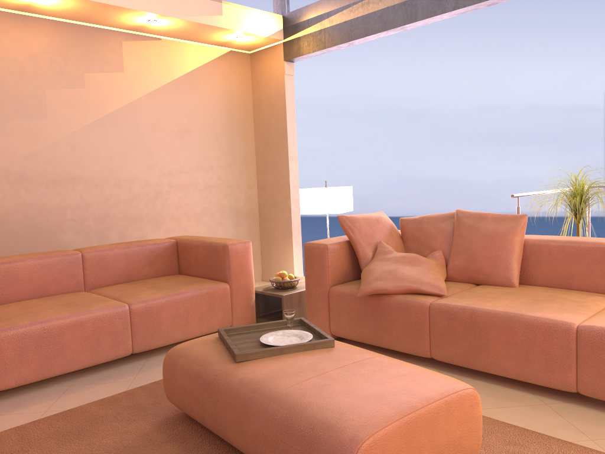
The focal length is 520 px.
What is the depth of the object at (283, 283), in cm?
402.0
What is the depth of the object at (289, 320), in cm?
255.9
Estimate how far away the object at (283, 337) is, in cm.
236.9
